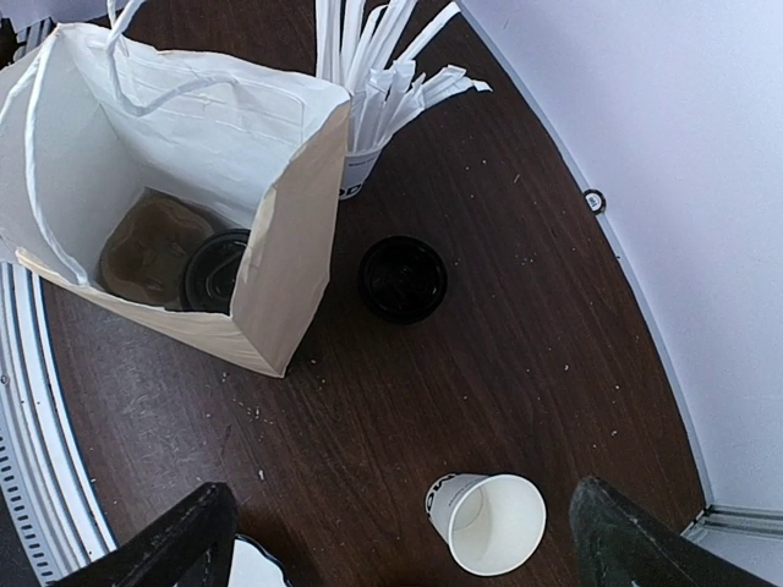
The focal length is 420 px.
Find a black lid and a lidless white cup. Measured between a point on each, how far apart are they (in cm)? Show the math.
Black lid: at (404, 280), depth ≈ 42.9 cm
Lidless white cup: at (504, 520), depth ≈ 30.5 cm
Difference across the image ≈ 22.0 cm
Depth difference = 42.9 − 30.5 = 12.4 cm
Total distance = √(difference across the image² + depth difference²) = √(22.0² + 12.4²) = 25.3 cm
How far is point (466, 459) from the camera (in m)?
0.407
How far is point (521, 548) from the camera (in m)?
0.288
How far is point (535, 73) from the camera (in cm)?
57.3
